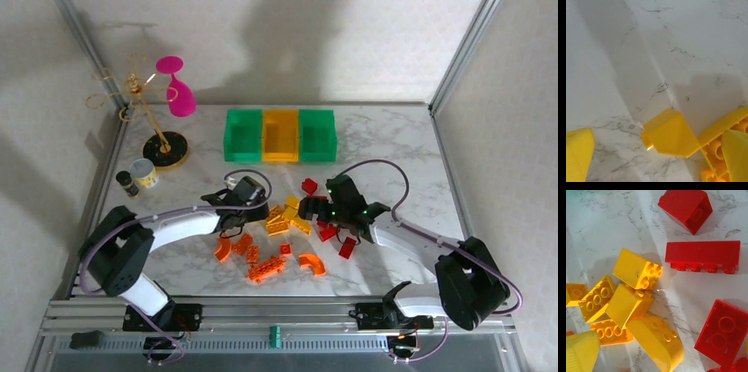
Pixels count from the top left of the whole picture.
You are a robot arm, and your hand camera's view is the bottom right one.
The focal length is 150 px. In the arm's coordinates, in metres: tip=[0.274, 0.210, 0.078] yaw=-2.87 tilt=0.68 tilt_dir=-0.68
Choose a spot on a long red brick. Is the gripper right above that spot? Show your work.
Long red brick: pixel (702, 252)
Going straight down, the gripper lands at: (701, 323)
Gap right in the picture ~ 0.011 m
Gap up in the picture ~ 0.064 m
Picture right, in the arm's axes = (cos(yaw), sin(yaw)) = (cos(-2.87), sin(-2.87)) = (-0.963, -0.268)
Picture up, in the arm's axes = (-sin(yaw), cos(yaw)) = (0.268, -0.963)
Move = gap right * picture right + gap up * picture up = 0.011 * (-0.963, -0.268) + 0.064 * (0.268, -0.963) = (0.007, -0.065) m
Goal = tip + move = (0.274, 0.210) + (0.007, -0.065) = (0.281, 0.145) m
Distance to move = sqrt(0.007**2 + (-0.065)**2) = 0.065 m
Lined up (within 0.02 m)? 0.065 >= 0.02, so no
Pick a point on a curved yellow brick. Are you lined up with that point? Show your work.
Curved yellow brick: pixel (657, 341)
Going straight down, the gripper lands at: (701, 323)
Gap right in the picture ~ -0.034 m
Gap up in the picture ~ -0.014 m
Picture right, in the arm's axes = (cos(yaw), sin(yaw)) = (cos(-2.87), sin(-2.87)) = (-0.963, -0.268)
Picture up, in the arm's axes = (-sin(yaw), cos(yaw)) = (0.268, -0.963)
Move = gap right * picture right + gap up * picture up = -0.034 * (-0.963, -0.268) + (-0.014) * (0.268, -0.963) = (0.029, 0.023) m
Goal = tip + move = (0.274, 0.210) + (0.029, 0.023) = (0.303, 0.233) m
Distance to move = sqrt(0.029**2 + 0.023**2) = 0.037 m
Lined up (within 0.02 m)? 0.037 >= 0.02, so no
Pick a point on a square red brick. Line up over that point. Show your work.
Square red brick: pixel (724, 331)
Going straight down, the gripper lands at: (701, 323)
Gap right in the picture ~ 0.025 m
Gap up in the picture ~ -0.001 m
Picture right, in the arm's axes = (cos(yaw), sin(yaw)) = (cos(-2.87), sin(-2.87)) = (-0.963, -0.268)
Picture up, in the arm's axes = (-sin(yaw), cos(yaw)) = (0.268, -0.963)
Move = gap right * picture right + gap up * picture up = 0.025 * (-0.963, -0.268) + (-0.001) * (0.268, -0.963) = (-0.024, -0.006) m
Goal = tip + move = (0.274, 0.210) + (-0.024, -0.006) = (0.250, 0.204) m
Distance to move = sqrt((-0.024)**2 + (-0.006)**2) = 0.025 m
Lined up to begin with (within 0.02 m)? 0.025 >= 0.02, so no
